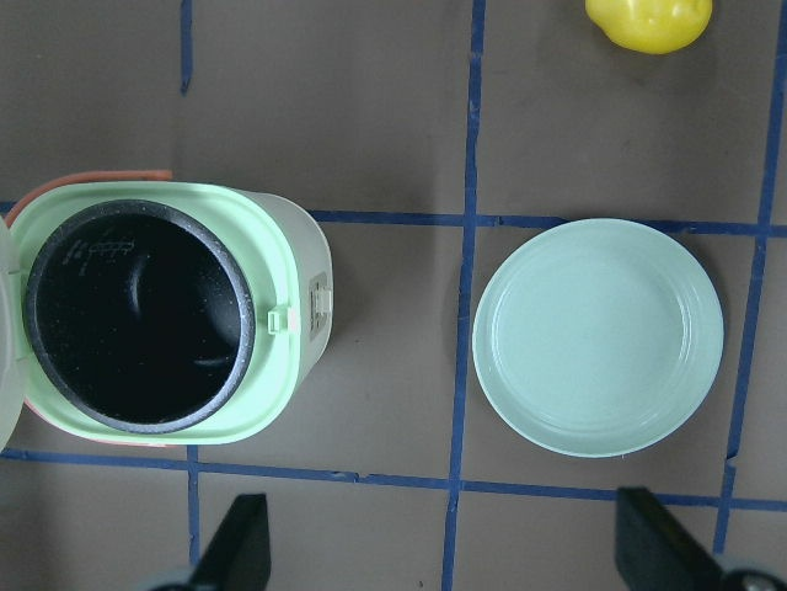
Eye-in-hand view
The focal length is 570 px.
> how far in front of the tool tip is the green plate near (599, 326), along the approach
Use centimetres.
Close to 32.0 centimetres.
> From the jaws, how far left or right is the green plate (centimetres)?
About 15.8 centimetres right.
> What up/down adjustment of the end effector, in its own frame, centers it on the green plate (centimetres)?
That's 0.2 centimetres up, gripper frame.
